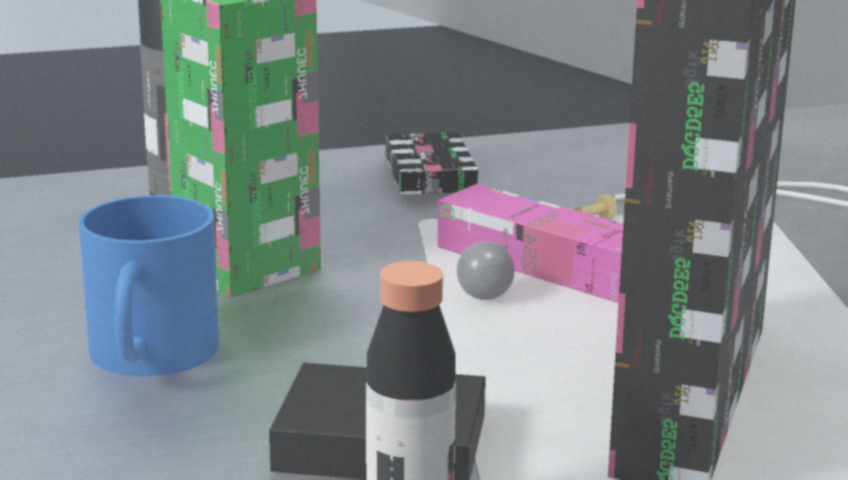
Input: From the camera's point of view, how much farther is the mug at (150, 284) than the spot at pixel (380, 330)?
Output: about 0.181 m
Input: Which is at less depth: the ball at (485, 270) or the spot at pixel (641, 169)?
Output: the spot at pixel (641, 169)
Input: When you look at this photo, can you tell me which of the two, the spot at pixel (358, 320) or the spot at pixel (127, 88), is positioned farther away from the camera that took it?
Output: the spot at pixel (127, 88)
Input: depth from camera for the box at (536, 238)
Output: about 1.059 m
Input: Work out which of the spot at pixel (338, 109) and the spot at pixel (694, 252) is closer to the camera.
Output: the spot at pixel (694, 252)
